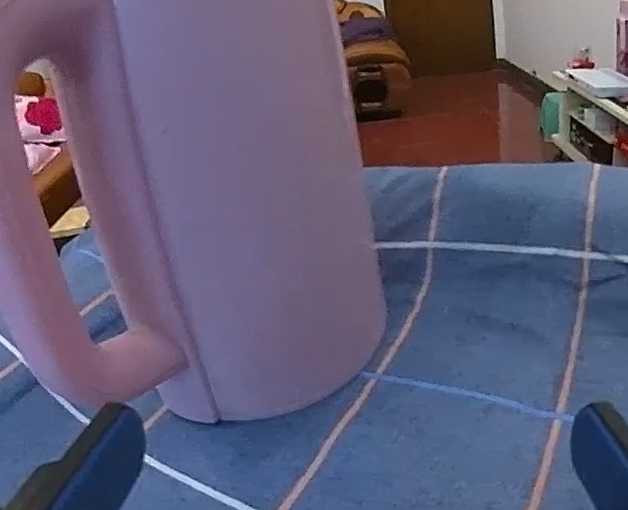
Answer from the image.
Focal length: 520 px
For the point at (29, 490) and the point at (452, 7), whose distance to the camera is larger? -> The point at (452, 7)
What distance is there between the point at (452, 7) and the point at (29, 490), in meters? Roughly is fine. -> 4.39 m
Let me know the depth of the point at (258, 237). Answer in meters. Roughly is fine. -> 0.20 m
